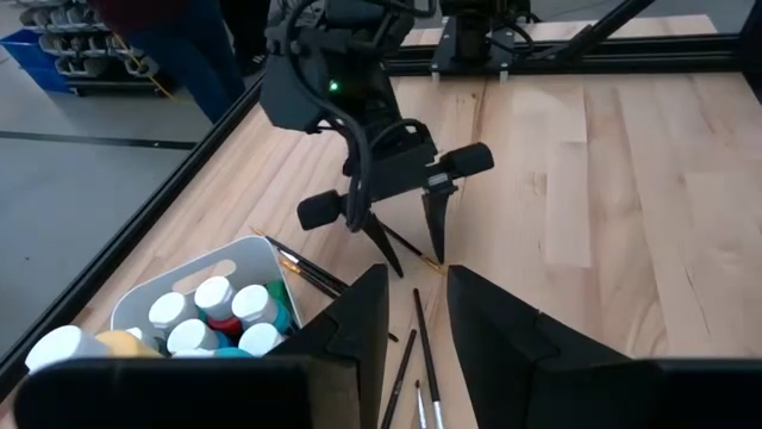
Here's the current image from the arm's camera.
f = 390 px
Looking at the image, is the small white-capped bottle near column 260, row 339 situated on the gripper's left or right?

left

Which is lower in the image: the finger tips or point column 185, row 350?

point column 185, row 350

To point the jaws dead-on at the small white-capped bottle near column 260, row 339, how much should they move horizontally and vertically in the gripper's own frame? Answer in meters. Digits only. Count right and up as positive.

(-0.091, -0.103)

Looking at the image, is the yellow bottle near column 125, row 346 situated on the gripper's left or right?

left

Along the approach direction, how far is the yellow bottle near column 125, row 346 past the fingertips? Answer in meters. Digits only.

0.082

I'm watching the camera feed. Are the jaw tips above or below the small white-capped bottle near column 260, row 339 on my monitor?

above

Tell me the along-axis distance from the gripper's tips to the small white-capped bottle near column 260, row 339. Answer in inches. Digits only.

4.4

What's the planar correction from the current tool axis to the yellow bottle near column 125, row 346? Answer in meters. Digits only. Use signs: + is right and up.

(-0.158, -0.087)

